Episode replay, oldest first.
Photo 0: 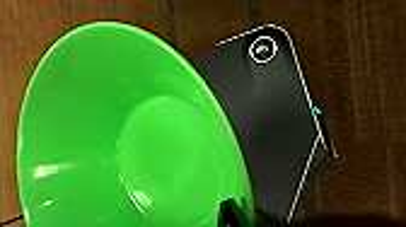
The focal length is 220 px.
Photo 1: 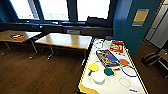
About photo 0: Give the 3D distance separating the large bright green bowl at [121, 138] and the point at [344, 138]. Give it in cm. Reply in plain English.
Best guess: 66.3 cm.
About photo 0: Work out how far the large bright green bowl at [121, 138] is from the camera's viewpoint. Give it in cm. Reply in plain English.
Depth: 18.9 cm.
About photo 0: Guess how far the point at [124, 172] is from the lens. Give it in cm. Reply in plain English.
About 18.8 cm.
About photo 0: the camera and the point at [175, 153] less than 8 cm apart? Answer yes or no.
No
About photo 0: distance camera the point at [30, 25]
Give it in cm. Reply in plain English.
Roughly 130.5 cm.
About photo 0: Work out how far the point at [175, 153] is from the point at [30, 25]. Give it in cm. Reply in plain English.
Roughly 162.1 cm.
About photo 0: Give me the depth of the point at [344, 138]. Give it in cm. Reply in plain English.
Approximately 63.8 cm.
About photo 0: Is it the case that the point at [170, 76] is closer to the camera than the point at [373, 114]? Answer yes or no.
Yes
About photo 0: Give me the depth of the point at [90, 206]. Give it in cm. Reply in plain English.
That's 17.4 cm.
